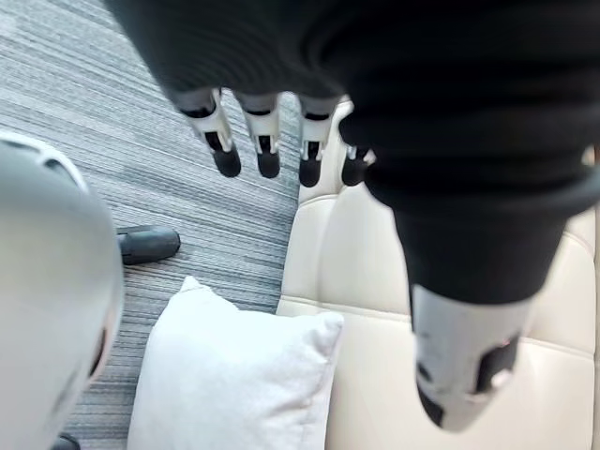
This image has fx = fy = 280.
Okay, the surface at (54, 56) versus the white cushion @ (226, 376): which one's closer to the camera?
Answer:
the white cushion @ (226, 376)
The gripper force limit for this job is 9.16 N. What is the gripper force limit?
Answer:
9.16 N
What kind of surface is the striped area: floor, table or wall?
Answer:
Floor
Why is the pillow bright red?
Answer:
The pillow isn't red; it is white.
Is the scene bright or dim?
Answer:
Bright
